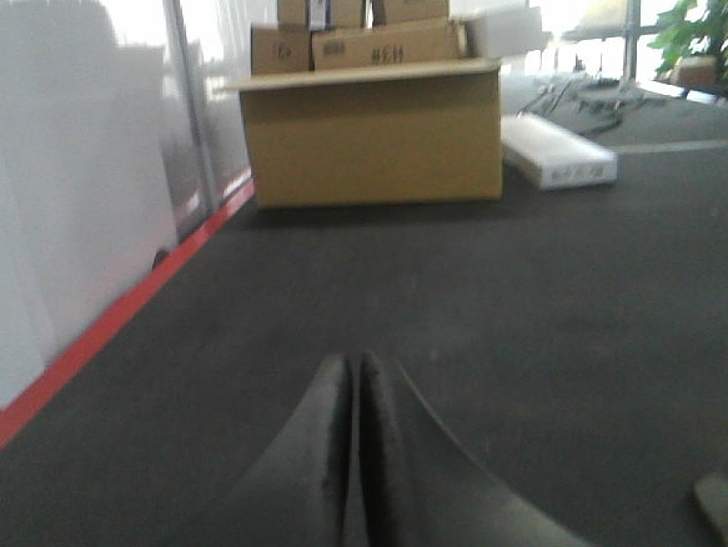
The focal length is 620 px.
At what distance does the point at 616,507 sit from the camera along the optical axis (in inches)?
16.70

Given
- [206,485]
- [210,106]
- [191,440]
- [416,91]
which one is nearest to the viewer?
[206,485]

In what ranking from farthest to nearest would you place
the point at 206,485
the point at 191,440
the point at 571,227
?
the point at 571,227
the point at 191,440
the point at 206,485

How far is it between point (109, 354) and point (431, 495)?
2.257ft

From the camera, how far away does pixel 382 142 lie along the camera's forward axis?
1.10 meters

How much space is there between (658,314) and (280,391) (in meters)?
0.40

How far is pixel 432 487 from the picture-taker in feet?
0.24

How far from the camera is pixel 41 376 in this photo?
26.91 inches

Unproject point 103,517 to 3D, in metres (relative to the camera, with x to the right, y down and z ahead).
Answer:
(-0.189, 0.177, 0.458)

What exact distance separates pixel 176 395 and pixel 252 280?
279 mm

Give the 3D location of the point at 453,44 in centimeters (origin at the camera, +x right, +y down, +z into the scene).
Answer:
(15.4, -39.3, 104.1)

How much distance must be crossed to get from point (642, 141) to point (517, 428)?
117.0 centimetres

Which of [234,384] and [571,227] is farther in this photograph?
[571,227]

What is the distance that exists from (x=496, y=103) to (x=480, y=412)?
0.65 metres

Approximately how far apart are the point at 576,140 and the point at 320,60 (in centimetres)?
57.2

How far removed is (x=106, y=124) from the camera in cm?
88.7

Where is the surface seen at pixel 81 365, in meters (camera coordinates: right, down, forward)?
(-0.306, 0.099, 0.675)

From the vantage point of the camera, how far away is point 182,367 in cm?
64.7

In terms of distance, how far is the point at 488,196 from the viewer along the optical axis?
112.1 cm

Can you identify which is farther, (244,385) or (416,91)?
(416,91)

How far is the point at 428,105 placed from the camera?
106.5 cm

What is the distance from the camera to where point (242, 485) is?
7.8 cm

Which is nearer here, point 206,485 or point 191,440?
point 206,485
